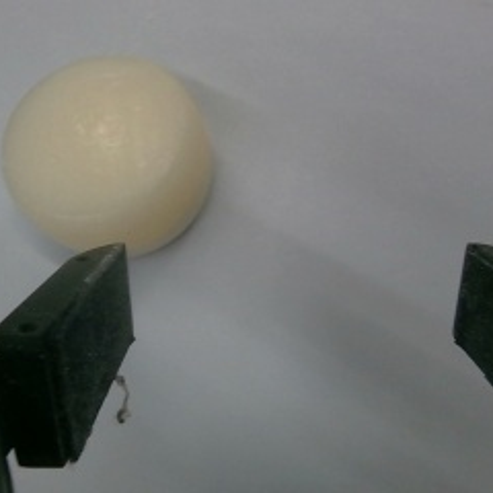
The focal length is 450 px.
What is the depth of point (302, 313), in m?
0.149
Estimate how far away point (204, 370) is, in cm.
14.7
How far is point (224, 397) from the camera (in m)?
0.144
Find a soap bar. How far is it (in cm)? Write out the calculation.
Pixel: (107, 155)
Endpoints: (3, 158), (212, 158)
Apparent size = 212 - 3 = 209 px
Real size ~ 6.5 cm
Depth = focal length * real size / apparent size = 450 * 6.5 / 209 = 14.0 cm
